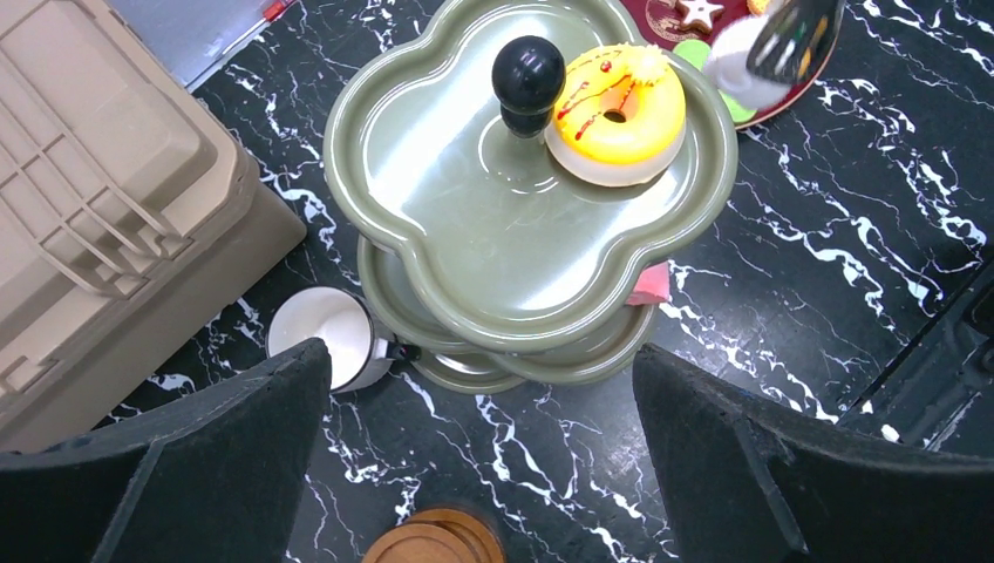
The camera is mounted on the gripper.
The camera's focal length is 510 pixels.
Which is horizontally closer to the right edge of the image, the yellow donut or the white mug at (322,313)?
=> The yellow donut
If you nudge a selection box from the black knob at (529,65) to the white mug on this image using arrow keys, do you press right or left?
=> Left
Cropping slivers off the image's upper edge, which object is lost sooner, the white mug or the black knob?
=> The black knob
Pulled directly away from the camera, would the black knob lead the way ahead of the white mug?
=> No
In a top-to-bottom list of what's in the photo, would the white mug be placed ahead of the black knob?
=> No
